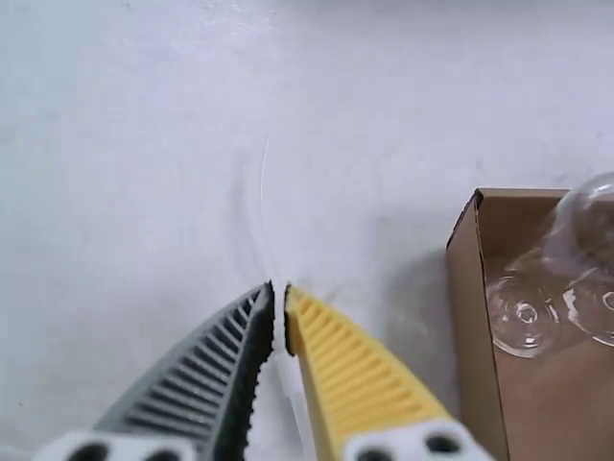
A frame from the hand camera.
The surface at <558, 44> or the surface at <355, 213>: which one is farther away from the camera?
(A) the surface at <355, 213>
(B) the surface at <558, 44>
(B)
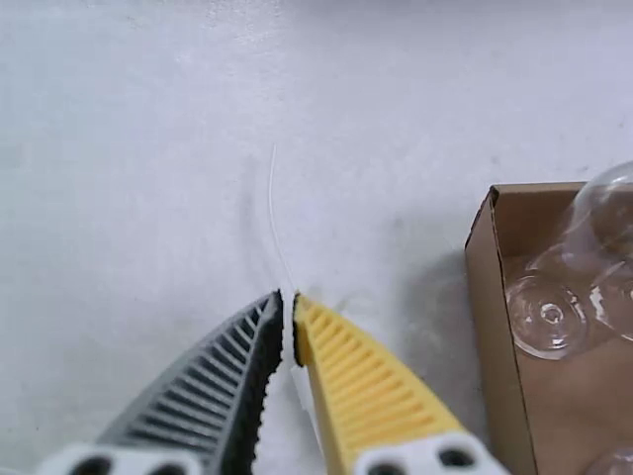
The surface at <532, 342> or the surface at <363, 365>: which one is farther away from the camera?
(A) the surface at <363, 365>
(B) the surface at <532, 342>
(B)
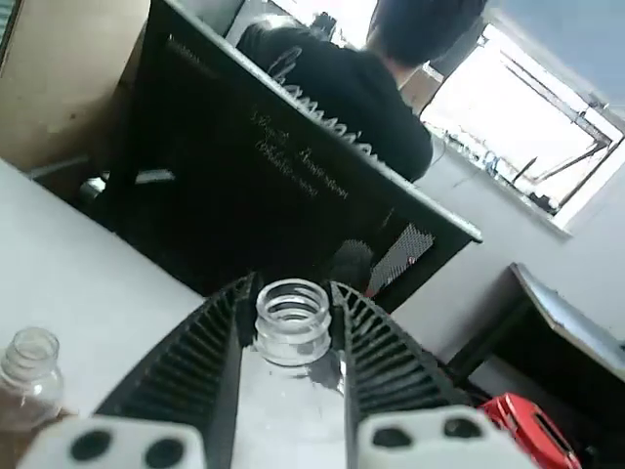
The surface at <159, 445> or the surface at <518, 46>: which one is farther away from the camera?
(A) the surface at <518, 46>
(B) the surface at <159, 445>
(A)
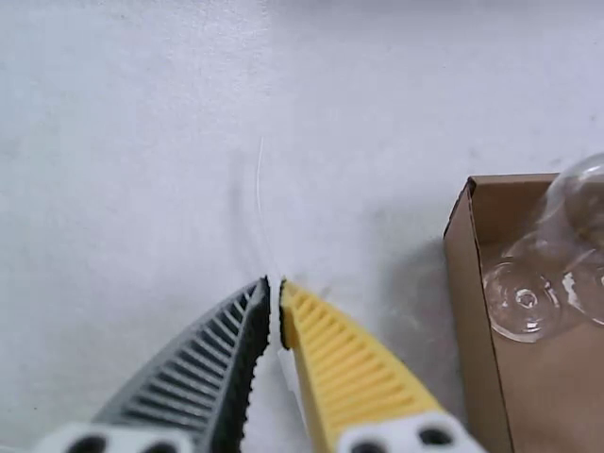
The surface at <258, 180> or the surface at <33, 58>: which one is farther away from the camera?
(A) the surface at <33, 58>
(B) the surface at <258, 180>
(A)
